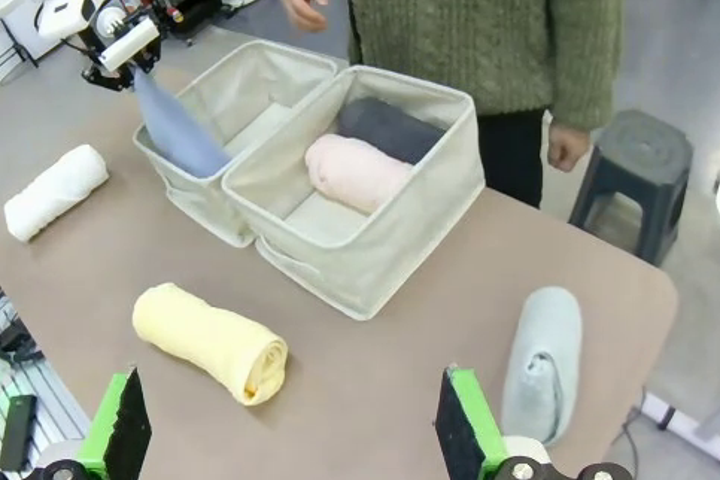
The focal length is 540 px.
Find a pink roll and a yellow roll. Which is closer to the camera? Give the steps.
Pink roll: pixel (351, 172), depth ~ 70.1 cm
Yellow roll: pixel (242, 354), depth ~ 57.7 cm
Comparison: 57.7 < 70.1
Answer: yellow roll
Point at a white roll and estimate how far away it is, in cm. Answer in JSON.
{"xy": [79, 172], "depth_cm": 95.0}
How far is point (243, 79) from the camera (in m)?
0.912
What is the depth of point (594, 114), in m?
0.646
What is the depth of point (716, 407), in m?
1.104
